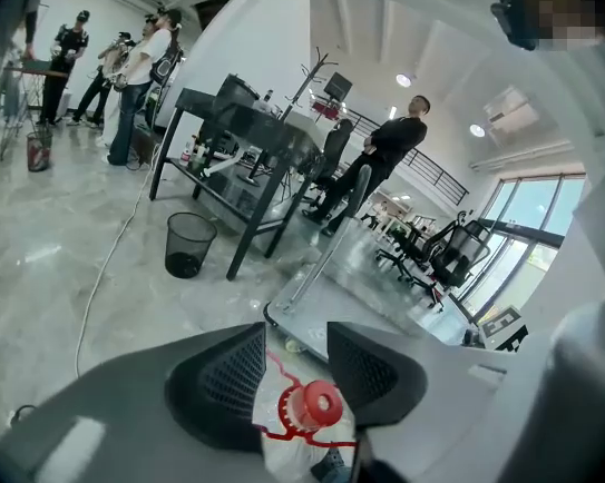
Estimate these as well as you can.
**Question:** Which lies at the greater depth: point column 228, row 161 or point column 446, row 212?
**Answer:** point column 446, row 212

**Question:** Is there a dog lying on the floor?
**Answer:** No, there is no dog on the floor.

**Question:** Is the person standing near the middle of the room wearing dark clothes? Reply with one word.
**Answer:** Yes

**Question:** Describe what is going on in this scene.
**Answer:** A gripper is holding or hovering over a red, round-topped object in a bright indoor space with a shiny floor. A person in dark clothes stands near a black table and a platform cart, and a group of people is gathered at the upper left. There are also office chairs, a mesh wastebasket and large windows.

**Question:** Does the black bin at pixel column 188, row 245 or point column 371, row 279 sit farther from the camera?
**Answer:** point column 371, row 279

